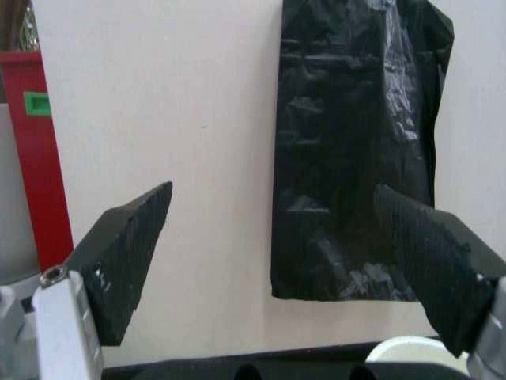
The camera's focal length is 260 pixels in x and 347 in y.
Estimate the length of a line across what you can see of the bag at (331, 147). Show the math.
Physical size ≈ 31.0 cm
Edge pixels: (275, 145), (435, 153)
Apparent size = √((435 − 275)² + (153 − 145)²) = 160 px
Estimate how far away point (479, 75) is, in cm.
54.5
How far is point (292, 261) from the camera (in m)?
0.479
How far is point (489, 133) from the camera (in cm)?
58.3
